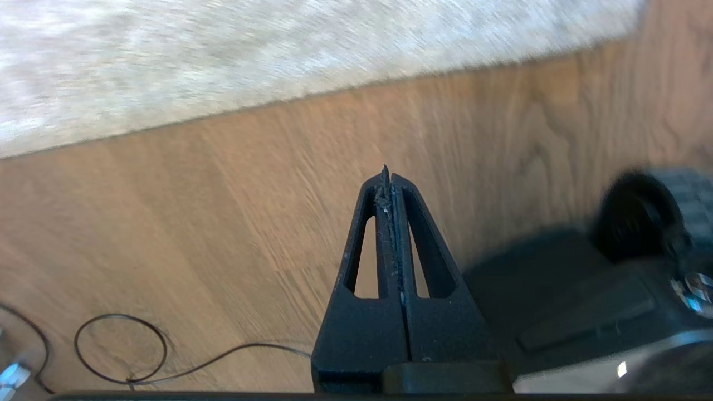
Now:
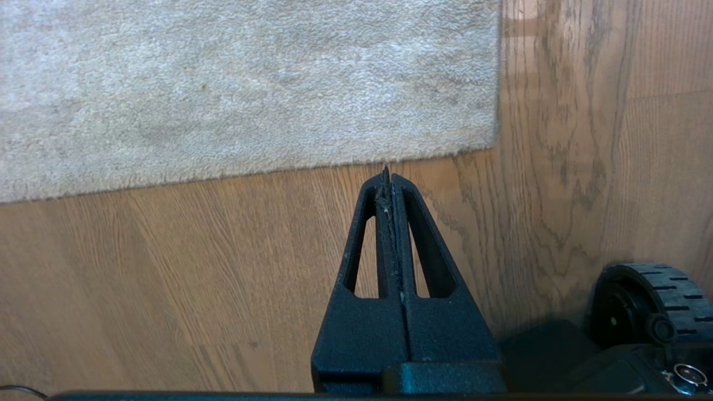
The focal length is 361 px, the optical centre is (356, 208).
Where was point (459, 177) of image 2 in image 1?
[579, 77]
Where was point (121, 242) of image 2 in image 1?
[197, 177]
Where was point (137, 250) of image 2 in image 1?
[214, 184]
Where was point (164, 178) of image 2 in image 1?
[239, 103]
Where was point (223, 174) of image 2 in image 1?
[307, 92]
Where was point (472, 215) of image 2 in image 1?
[586, 120]
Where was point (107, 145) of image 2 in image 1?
[171, 69]
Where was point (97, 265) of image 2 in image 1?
[173, 202]
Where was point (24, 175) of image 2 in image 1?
[83, 112]
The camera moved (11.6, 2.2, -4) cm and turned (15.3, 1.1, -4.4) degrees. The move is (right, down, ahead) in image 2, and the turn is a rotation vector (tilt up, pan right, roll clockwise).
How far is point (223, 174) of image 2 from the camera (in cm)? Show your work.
Same point in image 1: (307, 92)
Lens distortion: small
With the camera's turn undone = (307, 92) rotated by (-15.3, -1.1, 4.4) degrees = (307, 188)
Parallax in x = 307 − 223 = 84 px
Pixels from centre = 307 − 356 = -49 px
Depth = (focal length × move right − pixels from centre × move ahead) / parallax = (361 × 11.6 − (-49) × (-4)) / 84 = (4187.6 − 196) / 84 = 3991.6 / 84 = 47.5 cm
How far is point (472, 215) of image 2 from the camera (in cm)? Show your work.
Same point in image 1: (586, 120)
Lens distortion: small
With the camera's turn undone = (586, 120) rotated by (-15.3, -1.1, 4.4) degrees = (574, 235)
Parallax in x = 574 − 472 = 102 px
Pixels from centre = 574 − 356 = 218 px
Depth = (focal length × move right − pixels from centre × move ahead) / parallax = (361 × 11.6 − 218 × (-4)) / 102 = (4187.6 − (-872)) / 102 = 5059.6 / 102 = 49.6 cm
